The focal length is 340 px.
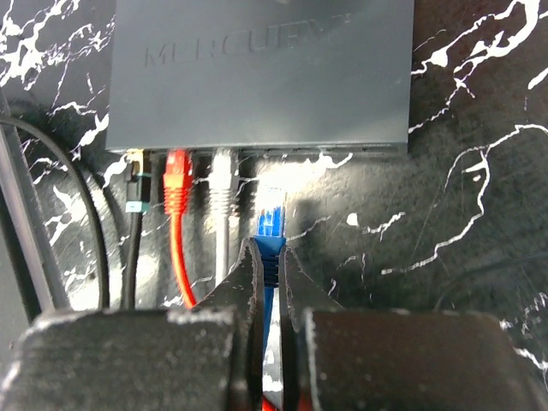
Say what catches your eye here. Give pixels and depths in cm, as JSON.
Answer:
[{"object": "black plug", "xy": [134, 184], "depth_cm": 18.9}, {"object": "switch port", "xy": [272, 155], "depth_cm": 17.6}, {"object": "blue plug", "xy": [271, 224], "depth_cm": 14.2}, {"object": "grey plug", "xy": [223, 180], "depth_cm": 16.7}, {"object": "red plug", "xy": [176, 175], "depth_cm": 17.8}]

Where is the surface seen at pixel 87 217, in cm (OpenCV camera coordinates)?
(-12.7, 0.5, 22.3)

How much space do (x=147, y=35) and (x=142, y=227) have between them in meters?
0.109

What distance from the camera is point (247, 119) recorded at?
15.4 cm

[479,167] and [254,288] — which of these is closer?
[254,288]

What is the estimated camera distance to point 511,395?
0.029 meters

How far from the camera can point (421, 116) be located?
15.1 cm

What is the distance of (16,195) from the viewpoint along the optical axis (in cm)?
25.2

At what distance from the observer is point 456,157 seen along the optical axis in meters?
0.145

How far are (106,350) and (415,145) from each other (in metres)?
0.150

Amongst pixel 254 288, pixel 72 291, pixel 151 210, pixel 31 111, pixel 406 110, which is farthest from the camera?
pixel 31 111

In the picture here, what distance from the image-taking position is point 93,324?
3.3cm

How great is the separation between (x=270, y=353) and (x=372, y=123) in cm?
12.3

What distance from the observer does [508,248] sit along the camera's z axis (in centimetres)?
13.7

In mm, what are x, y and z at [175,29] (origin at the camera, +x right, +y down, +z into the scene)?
(-52, -93, 171)

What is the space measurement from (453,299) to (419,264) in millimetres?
20

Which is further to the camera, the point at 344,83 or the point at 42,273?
the point at 42,273

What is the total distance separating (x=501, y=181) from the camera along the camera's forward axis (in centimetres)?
13.9
